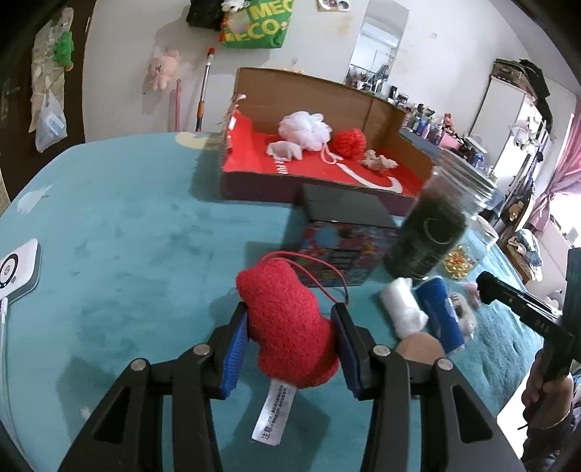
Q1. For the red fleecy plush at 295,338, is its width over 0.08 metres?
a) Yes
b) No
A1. b

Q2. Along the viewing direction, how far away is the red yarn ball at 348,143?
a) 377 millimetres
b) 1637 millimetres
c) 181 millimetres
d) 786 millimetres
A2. a

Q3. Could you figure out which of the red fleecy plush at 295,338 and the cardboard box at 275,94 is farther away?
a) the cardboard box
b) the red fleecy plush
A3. a

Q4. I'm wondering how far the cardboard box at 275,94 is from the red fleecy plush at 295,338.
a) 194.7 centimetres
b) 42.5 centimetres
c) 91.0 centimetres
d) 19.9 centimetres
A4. b

